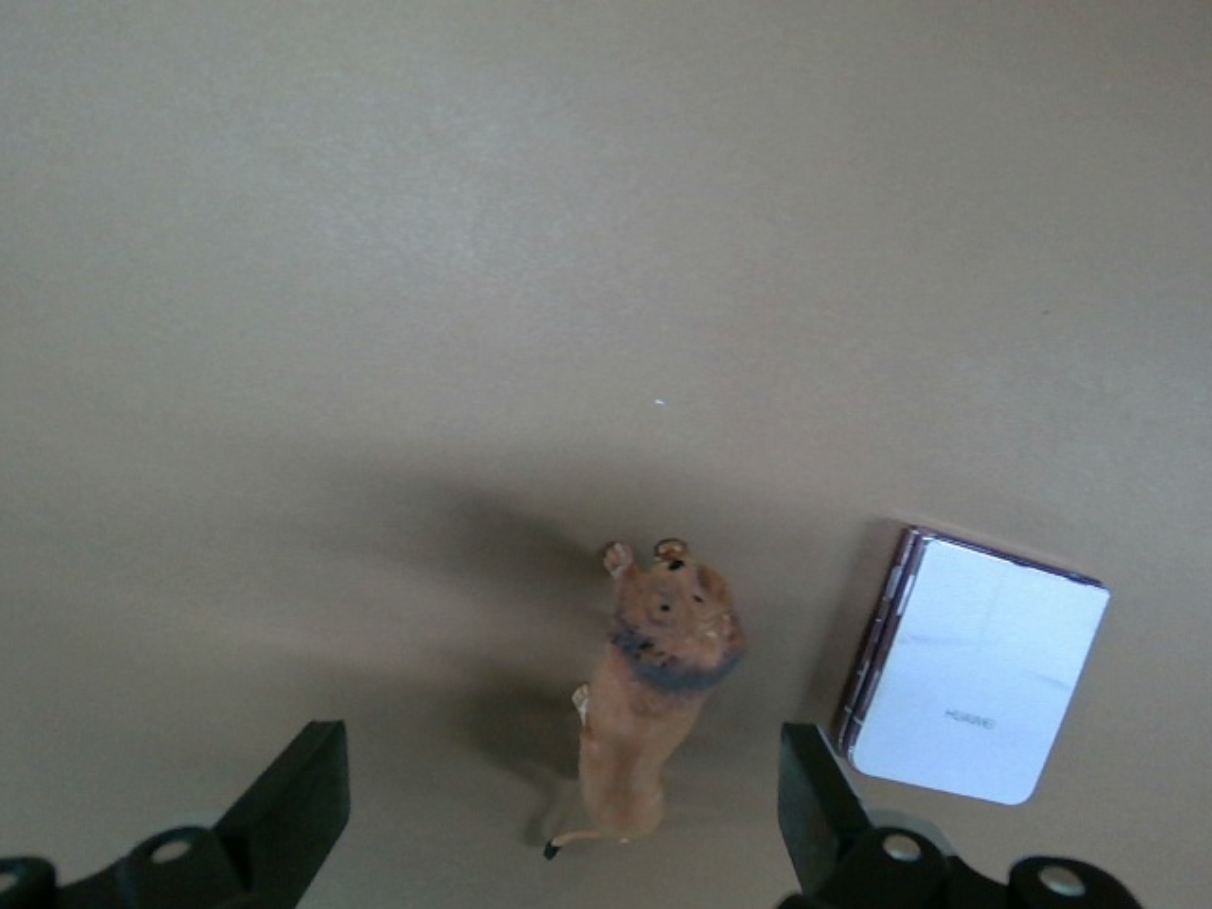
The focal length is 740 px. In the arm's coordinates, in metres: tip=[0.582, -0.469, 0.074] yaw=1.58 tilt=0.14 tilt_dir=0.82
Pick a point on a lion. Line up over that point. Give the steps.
Lion: pixel (675, 642)
Going straight down, the gripper lands at: (555, 604)
Error right in the picture: about 0.027 m
Error up in the picture: about 0.017 m, after correcting for the viewing angle (in raw pixels, the point is below the landing spot)
Picture right, in the arm's axes = (cos(yaw), sin(yaw)) = (cos(1.58), sin(1.58)) = (-0.009, 1.000)
Picture up, in the arm's axes = (-sin(yaw), cos(yaw)) = (-1.000, -0.009)
Move = error right * picture right + error up * picture up = 0.027 * (-0.009, 1.000) + 0.017 * (-1.000, -0.009) = (-0.017, 0.027) m
Goal = tip + move = (0.582, -0.469) + (-0.017, 0.027) = (0.565, -0.442) m
Length of the move = sqrt((-0.017)^2 + 0.027^2) = 0.032 m
Already lined up (within 0.02 m)? 0.032 >= 0.02, so no
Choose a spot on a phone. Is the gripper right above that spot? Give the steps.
Phone: pixel (981, 633)
Going straight down, the gripper lands at: (555, 604)
Error right in the picture: about 0.145 m
Error up in the picture: about -0.014 m
Picture right, in the arm's axes = (cos(yaw), sin(yaw)) = (cos(1.58), sin(1.58)) = (-0.009, 1.000)
Picture up, in the arm's axes = (-sin(yaw), cos(yaw)) = (-1.000, -0.009)
Move = error right * picture right + error up * picture up = 0.145 * (-0.009, 1.000) + (-0.014) * (-1.000, -0.009) = (0.013, 0.145) m
Goal = tip + move = (0.582, -0.469) + (0.013, 0.145) = (0.595, -0.324) m
Length of the move = sqrt(0.013^2 + 0.145^2) = 0.146 m
Lined up (within 0.02 m)? 0.146 >= 0.02, so no
